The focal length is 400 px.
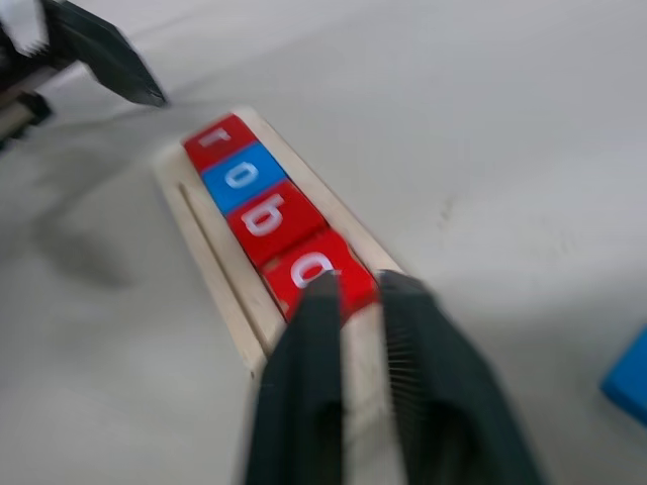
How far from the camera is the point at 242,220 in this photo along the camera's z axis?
16.1cm

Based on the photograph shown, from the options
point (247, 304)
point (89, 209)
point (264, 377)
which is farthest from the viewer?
point (89, 209)

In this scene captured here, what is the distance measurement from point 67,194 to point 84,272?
6.2 cm

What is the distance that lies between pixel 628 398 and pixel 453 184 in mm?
86

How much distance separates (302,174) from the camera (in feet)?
0.567

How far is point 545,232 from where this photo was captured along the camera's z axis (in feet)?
0.433

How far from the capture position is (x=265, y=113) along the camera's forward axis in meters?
0.214

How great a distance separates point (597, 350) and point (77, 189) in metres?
0.240

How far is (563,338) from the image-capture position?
4.42 inches

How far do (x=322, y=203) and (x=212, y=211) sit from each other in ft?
0.166

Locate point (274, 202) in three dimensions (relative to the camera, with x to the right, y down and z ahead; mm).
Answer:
(-18, -15, 162)

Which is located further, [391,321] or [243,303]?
[243,303]

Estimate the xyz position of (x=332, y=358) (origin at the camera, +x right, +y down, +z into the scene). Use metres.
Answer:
(0.002, 0.019, 0.066)

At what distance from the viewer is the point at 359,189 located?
166mm

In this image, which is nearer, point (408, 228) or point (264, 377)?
point (264, 377)

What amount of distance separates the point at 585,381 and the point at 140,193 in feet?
0.644

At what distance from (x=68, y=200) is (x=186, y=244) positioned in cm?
8.9

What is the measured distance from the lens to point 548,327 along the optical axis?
115 millimetres

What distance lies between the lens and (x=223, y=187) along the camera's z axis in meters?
0.176

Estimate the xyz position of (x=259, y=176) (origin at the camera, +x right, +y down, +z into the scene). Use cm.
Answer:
(-2.5, -2.8, 17.4)

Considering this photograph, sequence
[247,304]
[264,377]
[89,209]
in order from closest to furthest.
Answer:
[264,377] → [247,304] → [89,209]

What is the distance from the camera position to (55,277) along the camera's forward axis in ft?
0.598

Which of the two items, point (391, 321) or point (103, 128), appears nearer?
point (391, 321)
